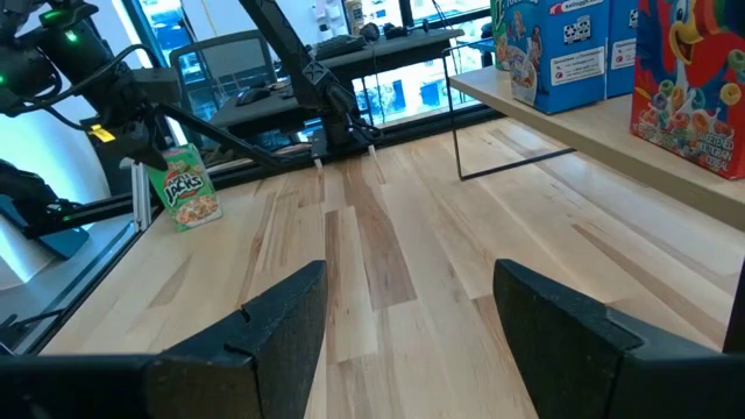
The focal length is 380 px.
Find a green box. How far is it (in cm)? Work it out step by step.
Position in the image: (182, 184)
Edge pixels: (167, 150), (200, 223)
Span in pixels = √((200 - 167)² + (223 - 150)²) = 80 px
Physical span ≈ 12.5 cm
Depth = focal length · physical span / span in pixels = 380 · 12.5 / 80 = 59.4 cm
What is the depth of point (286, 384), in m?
0.07
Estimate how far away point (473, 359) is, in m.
0.28
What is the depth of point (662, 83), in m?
0.18
